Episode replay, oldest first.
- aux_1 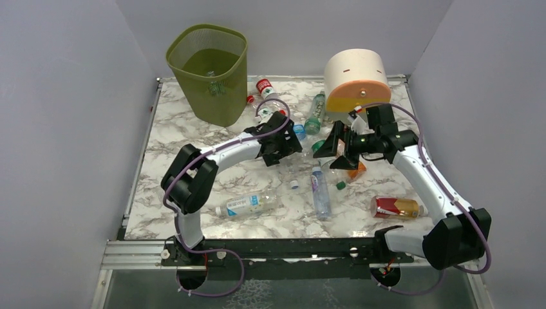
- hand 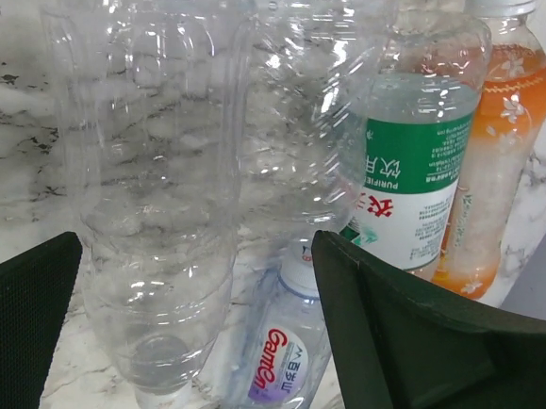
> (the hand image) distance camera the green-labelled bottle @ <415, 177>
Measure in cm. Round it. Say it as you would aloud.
Nineteen centimetres.
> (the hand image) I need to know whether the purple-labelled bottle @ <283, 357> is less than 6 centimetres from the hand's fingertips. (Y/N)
N.
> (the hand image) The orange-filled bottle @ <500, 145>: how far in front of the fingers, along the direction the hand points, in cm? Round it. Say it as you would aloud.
Seven centimetres.
